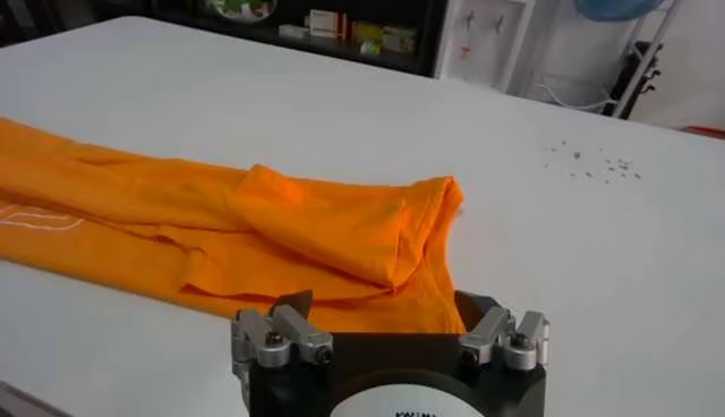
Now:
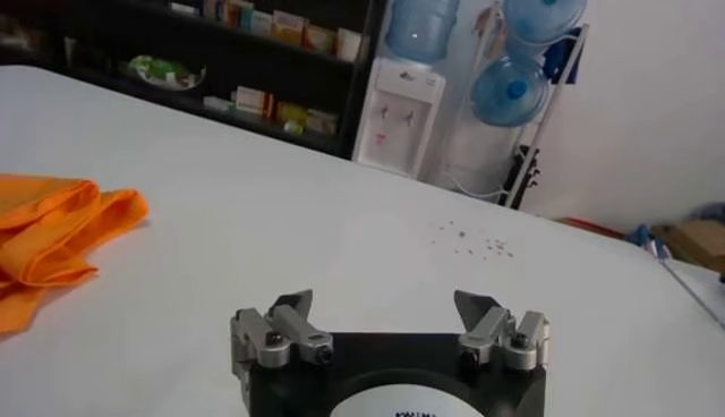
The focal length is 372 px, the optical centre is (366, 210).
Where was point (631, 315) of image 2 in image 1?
out of view
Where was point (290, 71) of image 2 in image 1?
out of view
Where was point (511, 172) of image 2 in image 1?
[621, 77]
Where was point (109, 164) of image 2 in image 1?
[218, 106]
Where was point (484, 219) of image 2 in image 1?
[601, 136]
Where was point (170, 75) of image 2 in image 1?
[245, 6]
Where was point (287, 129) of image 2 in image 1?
[363, 51]
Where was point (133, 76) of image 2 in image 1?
[211, 12]
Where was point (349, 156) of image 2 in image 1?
[431, 74]
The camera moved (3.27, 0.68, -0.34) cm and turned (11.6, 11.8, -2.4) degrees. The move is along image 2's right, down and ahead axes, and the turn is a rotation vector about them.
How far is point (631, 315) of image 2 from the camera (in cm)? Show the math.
Match in image 1: out of view, so can't triangulate
Depth ≈ 44.7 cm
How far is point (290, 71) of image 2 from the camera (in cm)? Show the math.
Match in image 1: out of view, so can't triangulate
Depth ≈ 187.6 cm
